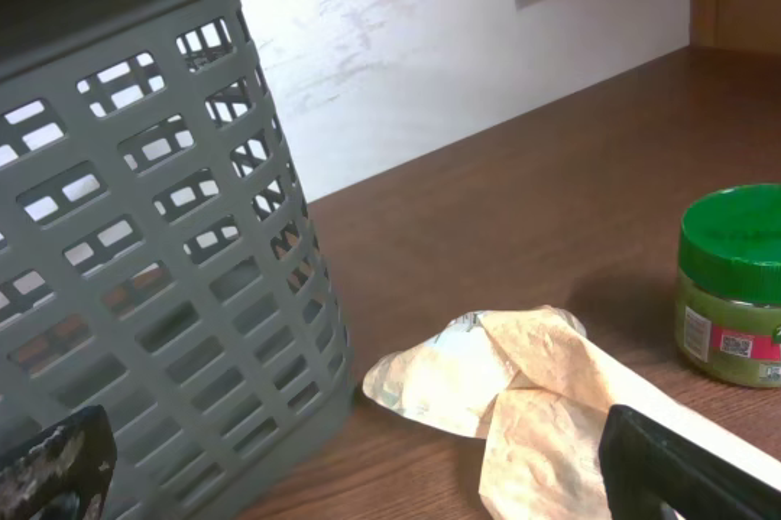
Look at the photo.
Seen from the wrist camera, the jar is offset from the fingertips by 17 cm right.
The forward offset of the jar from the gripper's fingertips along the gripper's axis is 12 cm.
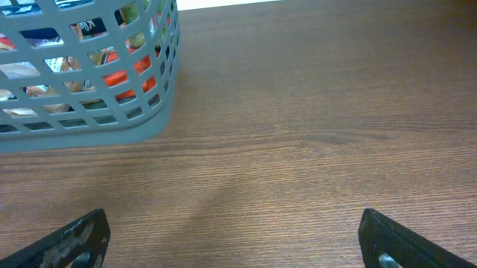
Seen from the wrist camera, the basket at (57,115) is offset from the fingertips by 18 cm left.
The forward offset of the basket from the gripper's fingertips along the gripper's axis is 15 cm.
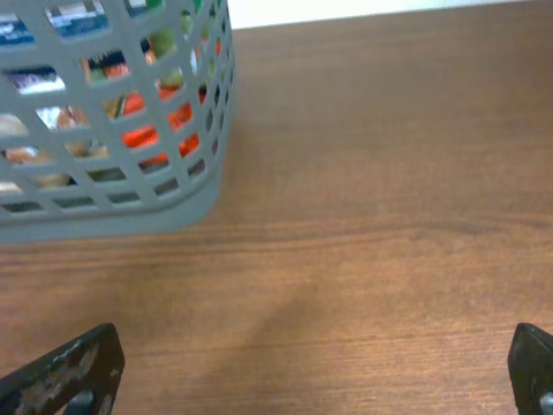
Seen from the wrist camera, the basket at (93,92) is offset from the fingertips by 12 cm left.
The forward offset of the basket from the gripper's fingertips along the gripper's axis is 12 cm.
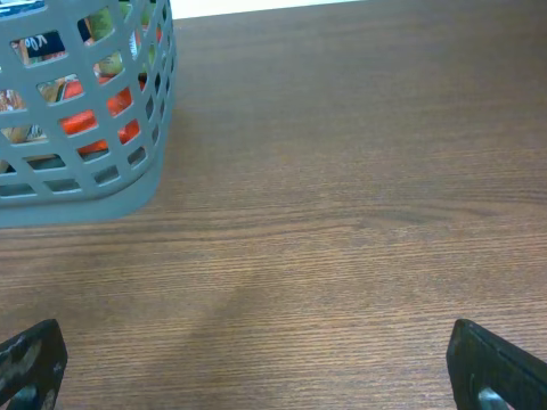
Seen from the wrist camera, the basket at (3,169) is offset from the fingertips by 17 cm left.
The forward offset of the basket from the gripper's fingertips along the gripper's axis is 16 cm.
